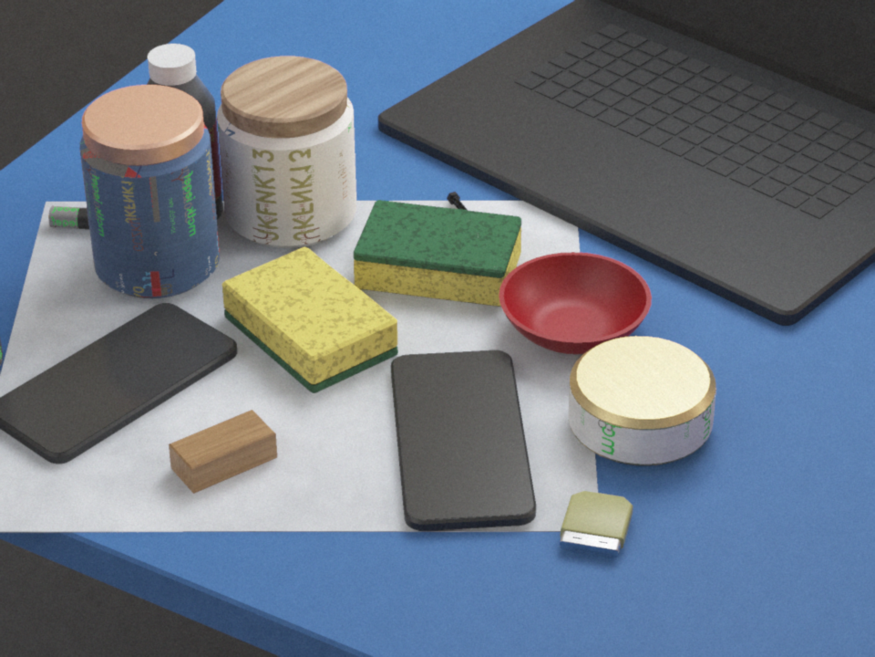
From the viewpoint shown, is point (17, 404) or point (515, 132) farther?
point (515, 132)

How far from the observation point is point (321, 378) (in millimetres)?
1333

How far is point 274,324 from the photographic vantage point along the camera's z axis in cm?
134.7

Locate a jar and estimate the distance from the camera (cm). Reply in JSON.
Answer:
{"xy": [149, 191], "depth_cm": 135.9}

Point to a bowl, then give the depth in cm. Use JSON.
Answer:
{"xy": [574, 300], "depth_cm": 140.2}

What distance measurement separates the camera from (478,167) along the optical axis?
151.5 cm

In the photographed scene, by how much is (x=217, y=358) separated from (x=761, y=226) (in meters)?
0.37

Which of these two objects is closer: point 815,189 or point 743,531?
point 743,531

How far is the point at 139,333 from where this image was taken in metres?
1.37

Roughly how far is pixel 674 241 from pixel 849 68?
224mm

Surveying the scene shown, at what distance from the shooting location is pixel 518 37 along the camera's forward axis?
65.06 inches

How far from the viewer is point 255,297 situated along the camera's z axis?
1.37m

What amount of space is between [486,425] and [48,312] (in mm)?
301

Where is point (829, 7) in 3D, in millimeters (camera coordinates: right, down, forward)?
(275, -225, 1563)

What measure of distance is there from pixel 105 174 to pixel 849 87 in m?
0.54

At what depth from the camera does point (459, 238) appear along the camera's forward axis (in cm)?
141.6

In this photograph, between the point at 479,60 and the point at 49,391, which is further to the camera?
the point at 479,60

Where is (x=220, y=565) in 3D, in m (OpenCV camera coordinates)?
(-0.119, 0.130, 1.220)

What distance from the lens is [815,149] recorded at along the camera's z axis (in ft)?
5.01
